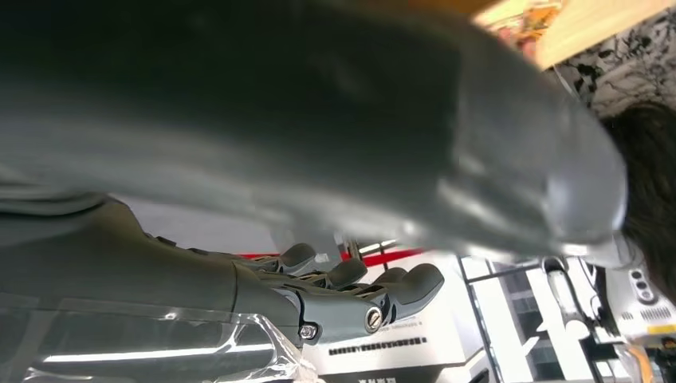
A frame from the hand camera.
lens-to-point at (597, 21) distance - 457 millimeters
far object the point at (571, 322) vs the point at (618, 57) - the point at (571, 322)
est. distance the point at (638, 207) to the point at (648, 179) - 43 millimeters
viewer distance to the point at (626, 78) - 545 millimeters
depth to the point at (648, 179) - 504 millimeters
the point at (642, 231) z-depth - 508 millimeters
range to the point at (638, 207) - 511 millimeters
